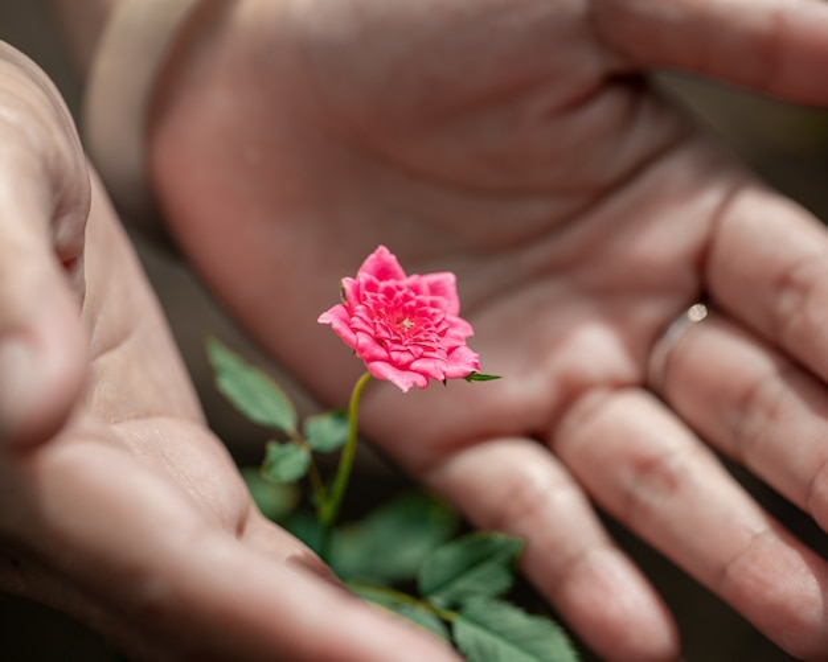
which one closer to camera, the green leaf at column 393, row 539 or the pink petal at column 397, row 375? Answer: pink petal
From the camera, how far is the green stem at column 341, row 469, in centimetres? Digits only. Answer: 24.1
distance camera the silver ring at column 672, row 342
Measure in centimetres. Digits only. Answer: 28.0
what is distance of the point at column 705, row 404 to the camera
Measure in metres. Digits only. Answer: 0.269
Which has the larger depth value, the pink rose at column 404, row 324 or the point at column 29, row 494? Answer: pink rose at column 404, row 324
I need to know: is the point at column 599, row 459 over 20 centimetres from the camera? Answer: Yes
